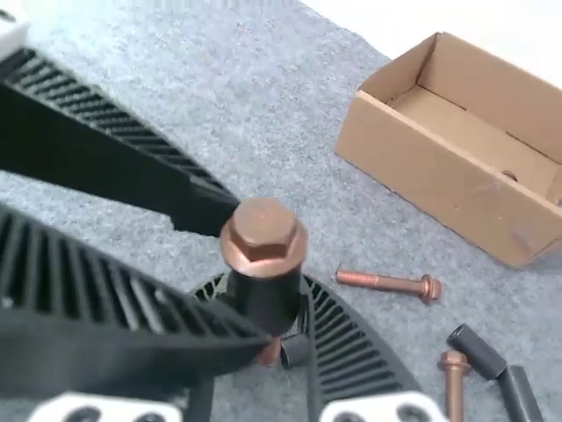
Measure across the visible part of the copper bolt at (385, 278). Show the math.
Actual size ≈ 6.6 cm
Edge pixels: (349, 270), (440, 292)
Size in pixels = √((440 − 349)² + (292 − 270)²) = 94 px
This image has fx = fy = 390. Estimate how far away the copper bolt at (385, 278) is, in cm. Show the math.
Depth = focal length × actual size / size in pixels = 390 × 6.6 / 94 = 27.4 cm
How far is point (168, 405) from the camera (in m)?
0.074
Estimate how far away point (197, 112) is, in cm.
37.3
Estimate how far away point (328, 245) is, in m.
0.308
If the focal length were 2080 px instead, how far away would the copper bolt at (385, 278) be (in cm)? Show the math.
Depth = focal length × actual size / size in pixels = 2080 × 6.6 / 94 = 146.0 cm
